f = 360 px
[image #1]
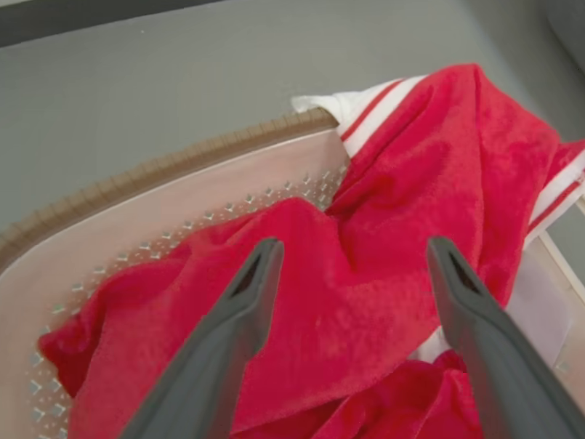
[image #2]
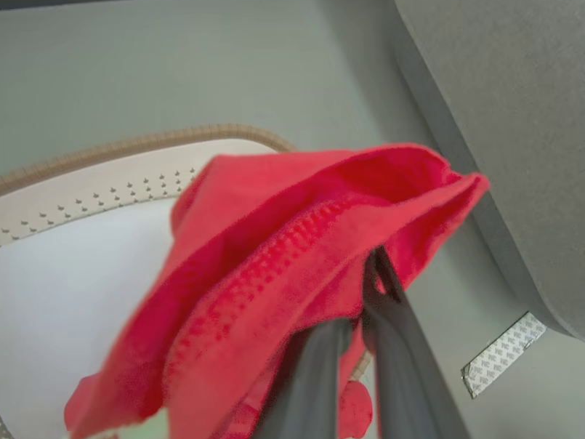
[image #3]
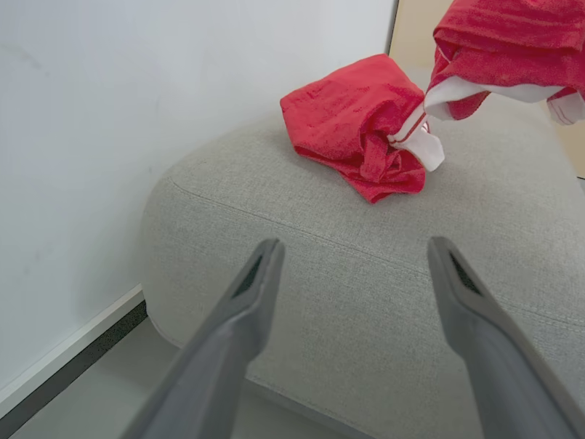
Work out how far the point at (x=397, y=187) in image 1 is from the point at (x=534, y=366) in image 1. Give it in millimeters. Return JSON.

{"answer_mm": 130}

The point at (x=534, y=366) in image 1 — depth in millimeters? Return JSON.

{"answer_mm": 58}

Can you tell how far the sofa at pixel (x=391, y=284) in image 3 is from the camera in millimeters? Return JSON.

{"answer_mm": 321}

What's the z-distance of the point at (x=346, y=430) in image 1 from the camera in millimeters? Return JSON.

{"answer_mm": 167}

